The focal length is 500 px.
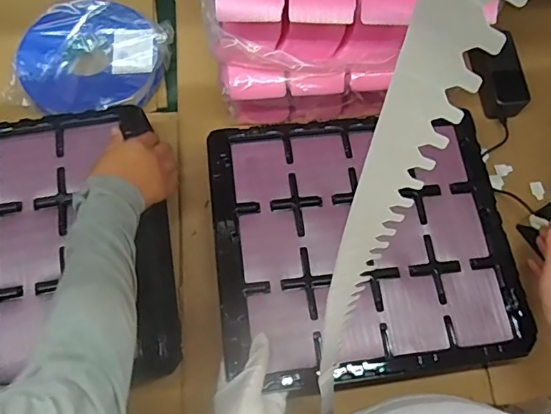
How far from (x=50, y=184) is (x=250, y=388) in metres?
0.35

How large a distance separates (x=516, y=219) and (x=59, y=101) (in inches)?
26.81

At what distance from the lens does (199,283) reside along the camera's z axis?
679 millimetres

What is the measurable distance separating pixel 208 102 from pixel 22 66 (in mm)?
272

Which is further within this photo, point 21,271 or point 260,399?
point 21,271

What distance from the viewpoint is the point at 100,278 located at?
0.45m

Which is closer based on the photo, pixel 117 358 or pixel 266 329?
pixel 117 358

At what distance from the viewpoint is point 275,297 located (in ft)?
1.96

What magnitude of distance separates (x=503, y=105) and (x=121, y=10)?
604mm

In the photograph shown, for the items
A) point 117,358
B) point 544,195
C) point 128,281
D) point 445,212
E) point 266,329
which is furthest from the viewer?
point 544,195

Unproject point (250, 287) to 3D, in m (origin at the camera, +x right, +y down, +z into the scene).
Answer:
(-0.029, 0.096, 0.601)

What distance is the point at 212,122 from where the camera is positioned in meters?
0.75

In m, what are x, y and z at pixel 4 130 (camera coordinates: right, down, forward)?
(-0.342, -0.096, 0.637)

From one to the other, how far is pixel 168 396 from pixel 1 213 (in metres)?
0.30

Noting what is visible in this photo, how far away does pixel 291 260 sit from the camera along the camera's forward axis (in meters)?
0.62

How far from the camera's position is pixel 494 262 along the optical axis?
2.062ft

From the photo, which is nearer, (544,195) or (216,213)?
(216,213)

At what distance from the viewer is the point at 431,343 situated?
1.943 feet

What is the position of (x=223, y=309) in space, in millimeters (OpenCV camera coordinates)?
(-61, 120, 587)

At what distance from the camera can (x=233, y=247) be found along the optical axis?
621 millimetres

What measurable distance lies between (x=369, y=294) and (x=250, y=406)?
19.5 cm

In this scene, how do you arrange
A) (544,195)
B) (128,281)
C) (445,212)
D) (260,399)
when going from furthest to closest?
(544,195), (445,212), (260,399), (128,281)

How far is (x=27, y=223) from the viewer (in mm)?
608
